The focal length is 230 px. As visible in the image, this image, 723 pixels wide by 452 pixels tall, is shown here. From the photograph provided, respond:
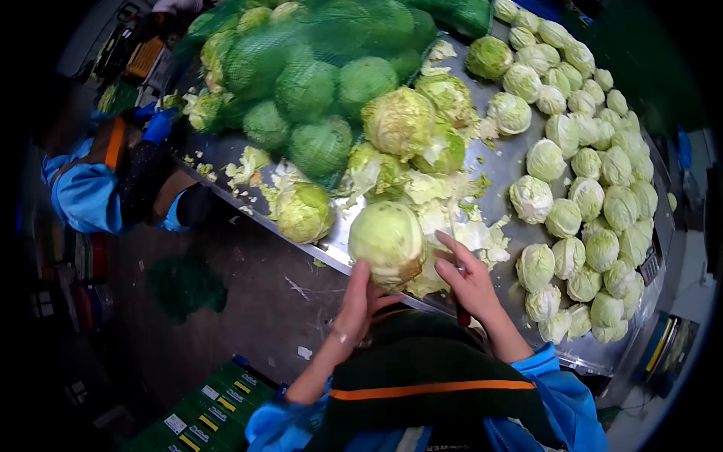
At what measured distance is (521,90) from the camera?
413 mm

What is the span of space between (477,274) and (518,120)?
0.375 meters

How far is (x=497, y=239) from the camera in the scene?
0.488 metres

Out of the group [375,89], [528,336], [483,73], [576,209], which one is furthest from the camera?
[528,336]

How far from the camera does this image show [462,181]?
459 millimetres

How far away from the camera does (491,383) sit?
0.176 metres

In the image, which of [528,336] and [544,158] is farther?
[528,336]

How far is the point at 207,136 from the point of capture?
1.737 ft

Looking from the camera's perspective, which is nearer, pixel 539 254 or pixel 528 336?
pixel 539 254

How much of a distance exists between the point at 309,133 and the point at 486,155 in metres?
0.406

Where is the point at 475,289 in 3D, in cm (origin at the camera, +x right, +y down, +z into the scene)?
(13.2, 8.6, 26.4)

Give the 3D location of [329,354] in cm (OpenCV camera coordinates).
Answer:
(-5.5, 17.6, 27.0)

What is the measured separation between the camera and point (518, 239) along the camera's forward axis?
491 millimetres

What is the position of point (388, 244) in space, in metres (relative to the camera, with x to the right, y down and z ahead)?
(0.020, 0.027, 0.272)

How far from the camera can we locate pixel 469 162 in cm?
50.1

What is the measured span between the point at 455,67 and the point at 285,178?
0.530m

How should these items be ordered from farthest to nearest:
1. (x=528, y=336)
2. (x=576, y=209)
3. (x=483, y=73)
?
1. (x=528, y=336)
2. (x=483, y=73)
3. (x=576, y=209)

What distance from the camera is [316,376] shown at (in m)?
0.262

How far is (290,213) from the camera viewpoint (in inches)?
15.68

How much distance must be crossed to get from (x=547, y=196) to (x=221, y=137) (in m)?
0.837

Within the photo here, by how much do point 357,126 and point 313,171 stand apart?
0.124m

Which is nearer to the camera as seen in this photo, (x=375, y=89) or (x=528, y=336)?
(x=375, y=89)

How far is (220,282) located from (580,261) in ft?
6.309
